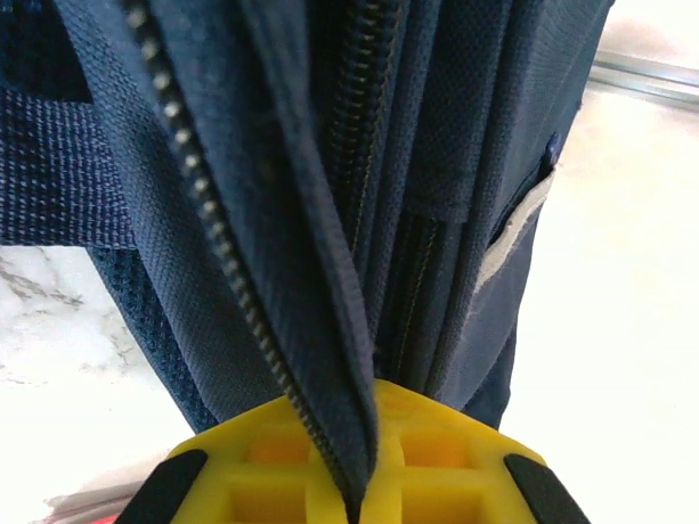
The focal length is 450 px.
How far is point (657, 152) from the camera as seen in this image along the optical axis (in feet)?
1.821

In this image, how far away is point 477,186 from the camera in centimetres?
8.8

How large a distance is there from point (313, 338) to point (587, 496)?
0.562 metres

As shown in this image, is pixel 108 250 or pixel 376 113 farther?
pixel 108 250

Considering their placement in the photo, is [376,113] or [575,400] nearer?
[376,113]

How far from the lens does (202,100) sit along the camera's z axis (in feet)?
0.136

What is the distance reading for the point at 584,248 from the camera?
0.555 m

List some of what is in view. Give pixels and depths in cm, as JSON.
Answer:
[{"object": "zipper track", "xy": [232, 268], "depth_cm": 4.8}]

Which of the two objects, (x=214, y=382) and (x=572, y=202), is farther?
(x=572, y=202)

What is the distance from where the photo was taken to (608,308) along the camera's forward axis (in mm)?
527

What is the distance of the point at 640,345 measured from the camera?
19.84 inches

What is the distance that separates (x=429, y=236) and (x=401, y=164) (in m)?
0.017

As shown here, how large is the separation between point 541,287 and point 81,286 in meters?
0.541

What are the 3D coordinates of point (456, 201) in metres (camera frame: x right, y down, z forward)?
(0.021, -0.012, 0.086)

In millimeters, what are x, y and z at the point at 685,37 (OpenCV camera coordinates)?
(381, -255, 503)

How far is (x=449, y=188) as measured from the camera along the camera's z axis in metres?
0.085

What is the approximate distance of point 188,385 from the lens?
12.3 centimetres

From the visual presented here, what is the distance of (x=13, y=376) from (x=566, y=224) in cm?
59.0
